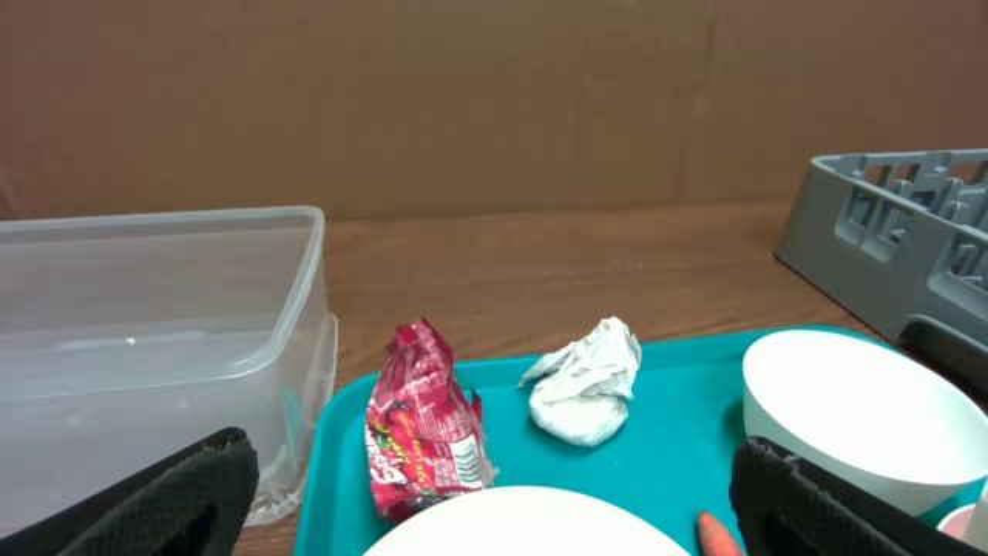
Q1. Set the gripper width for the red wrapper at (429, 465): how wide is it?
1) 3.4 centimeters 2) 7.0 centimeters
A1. 2)

